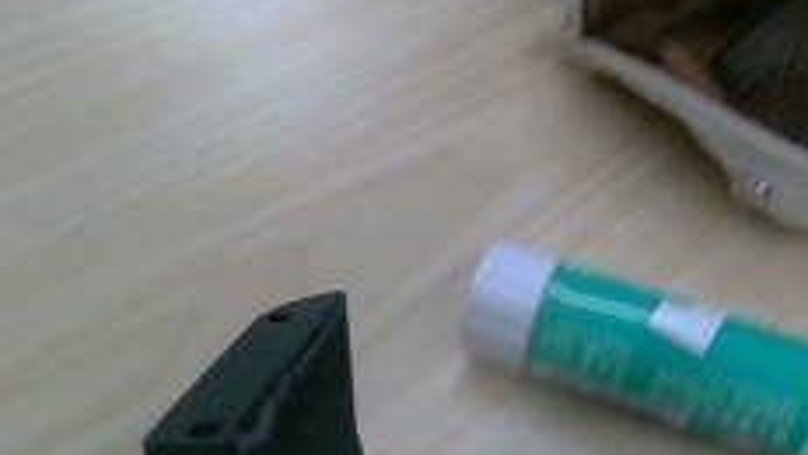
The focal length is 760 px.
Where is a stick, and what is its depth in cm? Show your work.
Position in the image: (652, 358)
Opposite edges: (634, 411), (671, 299)
Apparent span = sqrt((671 - 634)^2 + (411 - 299)^2) = 118 px
Physical span: about 2.4 cm
Depth = focal length * physical span / apparent span = 760 * 2.4 / 118 = 15.5 cm
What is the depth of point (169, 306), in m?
0.18
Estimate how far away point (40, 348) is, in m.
0.17
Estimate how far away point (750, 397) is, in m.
0.15
